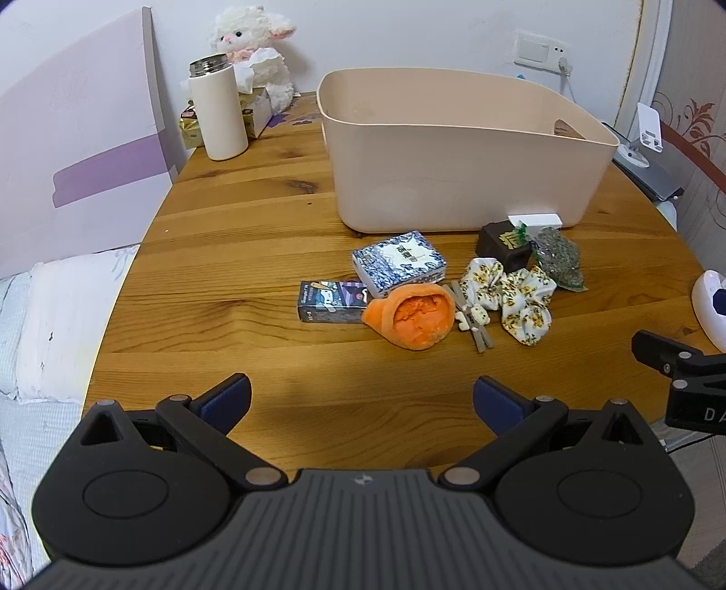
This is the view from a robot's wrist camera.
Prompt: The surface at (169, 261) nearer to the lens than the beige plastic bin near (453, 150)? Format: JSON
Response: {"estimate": false}

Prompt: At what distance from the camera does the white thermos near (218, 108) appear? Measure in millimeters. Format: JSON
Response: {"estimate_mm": 365}

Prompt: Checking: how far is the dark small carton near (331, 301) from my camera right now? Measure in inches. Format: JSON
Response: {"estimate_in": 9.2}

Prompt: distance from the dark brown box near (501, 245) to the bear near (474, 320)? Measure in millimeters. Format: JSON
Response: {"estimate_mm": 72}

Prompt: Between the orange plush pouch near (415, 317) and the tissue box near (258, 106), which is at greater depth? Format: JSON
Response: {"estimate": "tissue box"}

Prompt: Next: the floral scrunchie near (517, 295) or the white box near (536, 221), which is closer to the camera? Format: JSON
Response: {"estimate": "floral scrunchie"}

